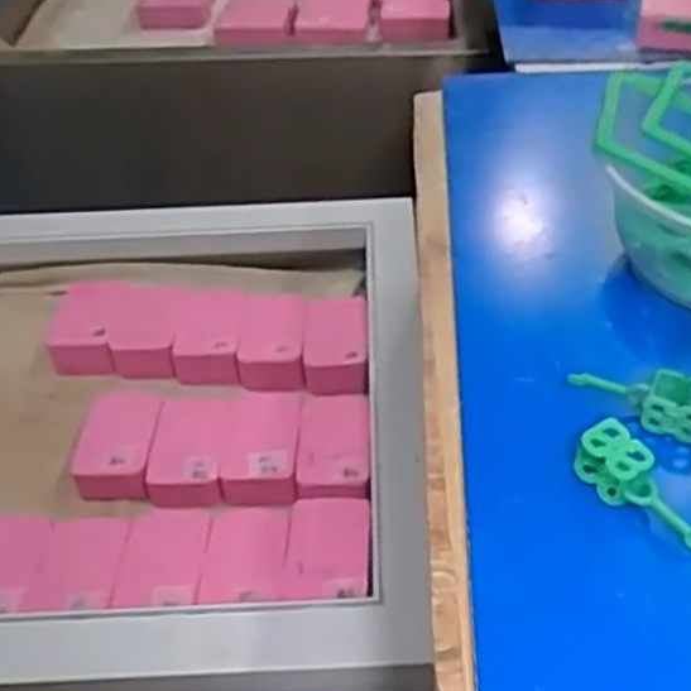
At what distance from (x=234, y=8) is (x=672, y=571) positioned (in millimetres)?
758

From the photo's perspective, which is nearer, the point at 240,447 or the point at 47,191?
the point at 240,447

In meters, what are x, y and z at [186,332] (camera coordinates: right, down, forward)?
(-0.110, -0.009, 0.641)

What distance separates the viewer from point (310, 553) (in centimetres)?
51.3

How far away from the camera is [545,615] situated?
0.951 feet

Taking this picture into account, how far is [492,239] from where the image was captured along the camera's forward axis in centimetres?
45.3

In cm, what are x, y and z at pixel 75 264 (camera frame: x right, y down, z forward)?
(-21.3, -6.4, 73.4)

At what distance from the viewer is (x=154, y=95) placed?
2.693 ft

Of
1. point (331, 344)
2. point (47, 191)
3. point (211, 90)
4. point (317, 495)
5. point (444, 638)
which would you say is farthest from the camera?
point (47, 191)

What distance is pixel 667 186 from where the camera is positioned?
380mm

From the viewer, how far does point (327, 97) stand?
0.84 m

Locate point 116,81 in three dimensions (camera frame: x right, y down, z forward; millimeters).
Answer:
(-202, -234, 816)

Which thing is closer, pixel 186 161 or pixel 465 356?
pixel 465 356

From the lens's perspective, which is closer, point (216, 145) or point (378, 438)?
point (378, 438)

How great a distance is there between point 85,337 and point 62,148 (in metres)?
0.30

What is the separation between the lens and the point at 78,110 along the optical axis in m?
0.84

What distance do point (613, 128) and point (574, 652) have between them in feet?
0.71

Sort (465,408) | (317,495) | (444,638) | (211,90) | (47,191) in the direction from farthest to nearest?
(47,191) → (211,90) → (317,495) → (465,408) → (444,638)

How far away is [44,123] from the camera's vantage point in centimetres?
85.0

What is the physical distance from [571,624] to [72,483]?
377 millimetres

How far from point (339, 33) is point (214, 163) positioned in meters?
0.18

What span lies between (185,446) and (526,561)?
31.0 cm

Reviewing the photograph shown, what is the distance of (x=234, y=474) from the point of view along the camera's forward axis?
1.846ft
